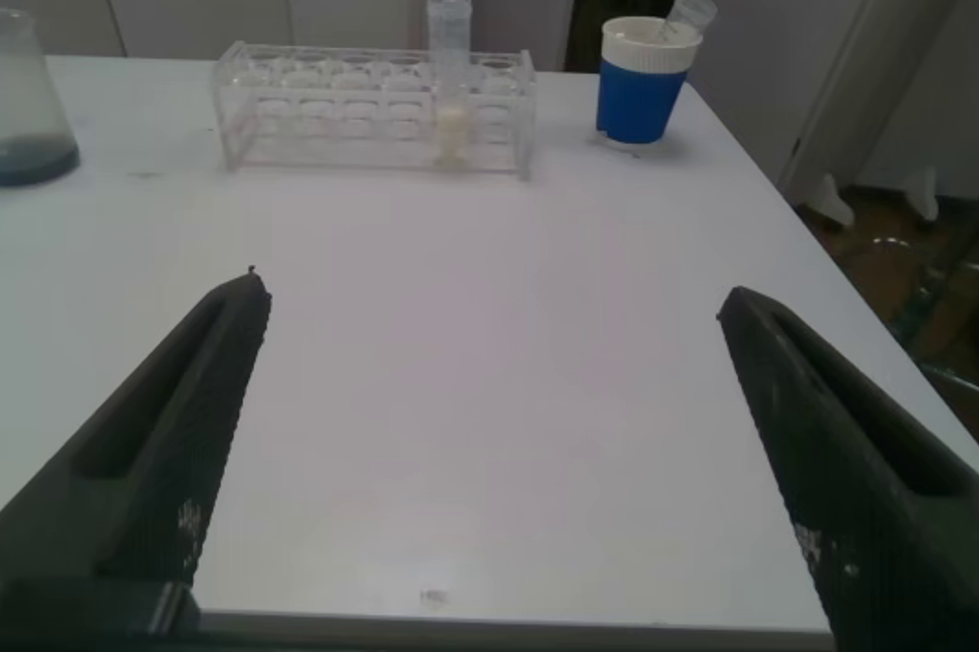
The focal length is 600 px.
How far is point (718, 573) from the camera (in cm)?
23.1
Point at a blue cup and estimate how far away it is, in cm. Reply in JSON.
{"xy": [646, 56], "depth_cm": 45.2}
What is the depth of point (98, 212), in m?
0.417
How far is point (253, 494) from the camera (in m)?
0.253
